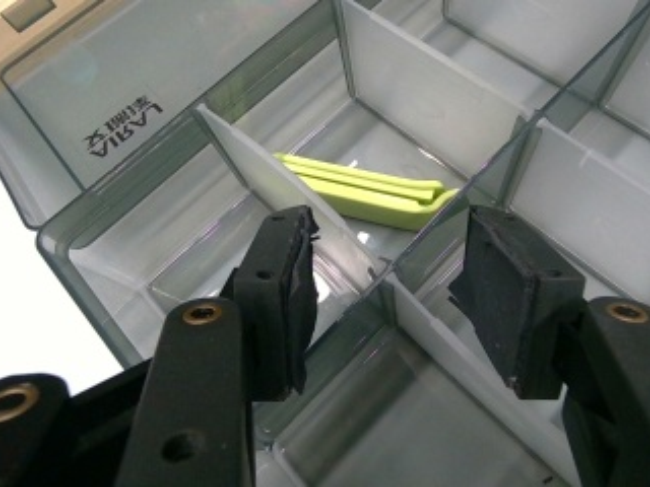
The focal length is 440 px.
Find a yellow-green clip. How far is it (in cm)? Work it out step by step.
Pixel: (397, 201)
Edge pixels: (357, 218), (366, 170)
Size in the image = sqrt((366 - 357)^2 + (218 - 170)^2) = 49 px
Real size: about 1.4 cm
Distance from the camera = focal length * real size / size in the image = 440 * 1.4 / 49 = 12.6 cm
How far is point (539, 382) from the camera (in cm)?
7.1
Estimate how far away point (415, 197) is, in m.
0.123
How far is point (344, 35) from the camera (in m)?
0.128
